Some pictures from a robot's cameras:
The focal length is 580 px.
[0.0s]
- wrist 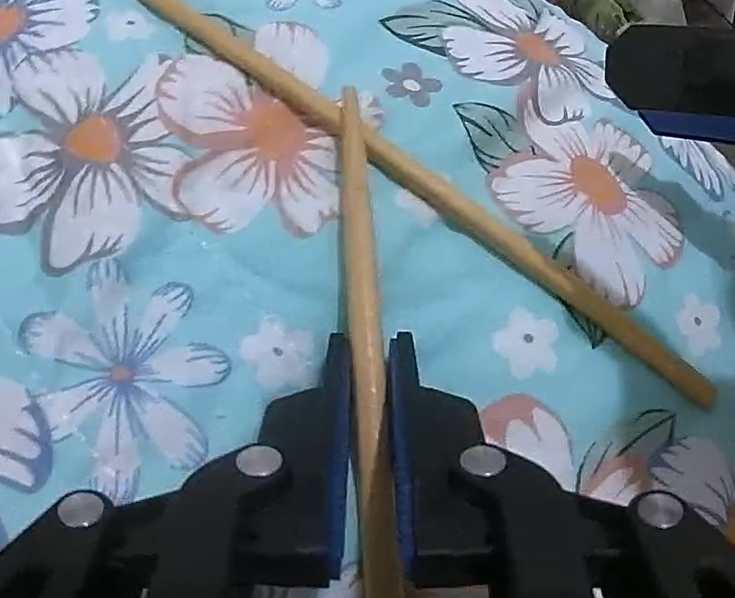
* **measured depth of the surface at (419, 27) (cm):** 17.6
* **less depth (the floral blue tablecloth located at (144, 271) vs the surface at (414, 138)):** floral blue tablecloth located at (144, 271)
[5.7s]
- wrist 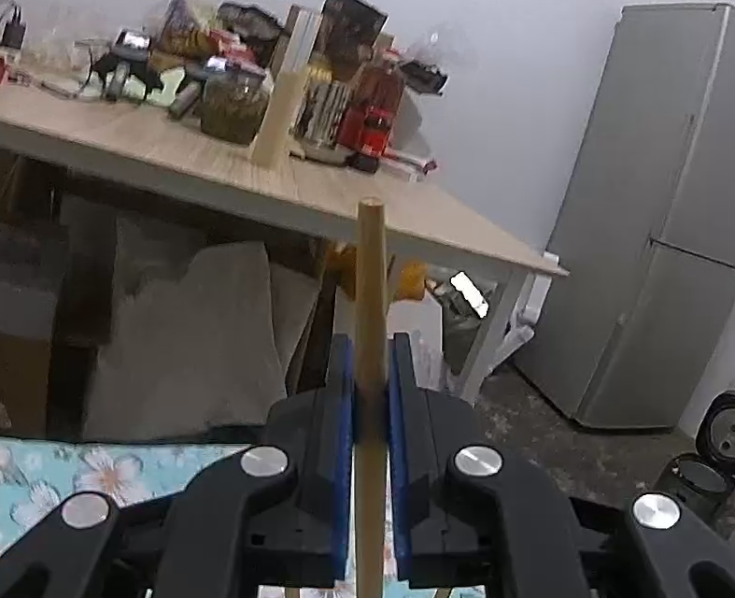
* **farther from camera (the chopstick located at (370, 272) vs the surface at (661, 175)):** surface at (661, 175)
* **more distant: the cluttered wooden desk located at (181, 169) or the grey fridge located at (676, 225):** grey fridge
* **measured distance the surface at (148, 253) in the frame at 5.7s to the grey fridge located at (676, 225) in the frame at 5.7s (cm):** 162.2
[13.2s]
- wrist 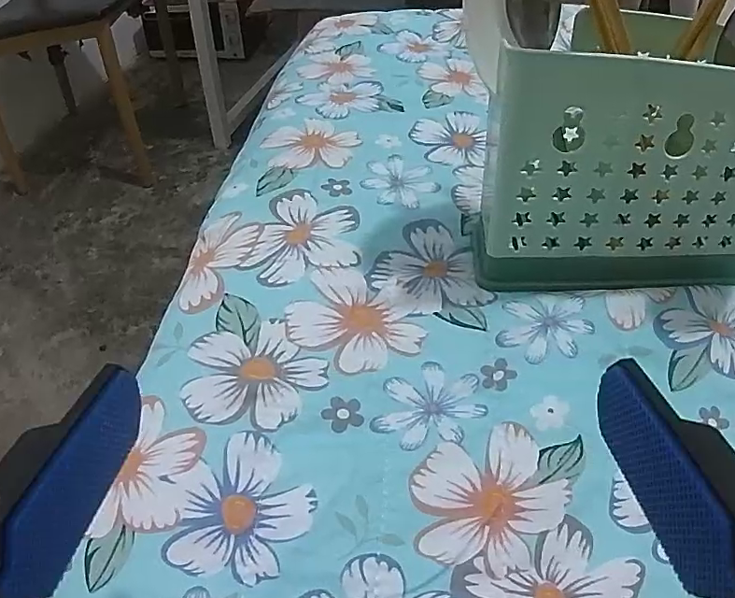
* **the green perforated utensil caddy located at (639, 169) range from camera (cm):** 25.2
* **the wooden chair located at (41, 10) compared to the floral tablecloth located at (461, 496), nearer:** floral tablecloth
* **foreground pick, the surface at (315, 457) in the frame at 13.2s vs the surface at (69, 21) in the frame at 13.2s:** surface at (315, 457) in the frame at 13.2s
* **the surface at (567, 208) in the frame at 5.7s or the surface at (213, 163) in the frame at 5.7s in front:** surface at (213, 163) in the frame at 5.7s
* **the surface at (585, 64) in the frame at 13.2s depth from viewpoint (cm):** 21.2
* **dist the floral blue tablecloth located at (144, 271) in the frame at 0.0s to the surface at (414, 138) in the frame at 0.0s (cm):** 8.1
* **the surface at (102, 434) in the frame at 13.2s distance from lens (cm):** 9.2
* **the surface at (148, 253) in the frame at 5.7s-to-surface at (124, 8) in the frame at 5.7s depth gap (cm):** 42.2
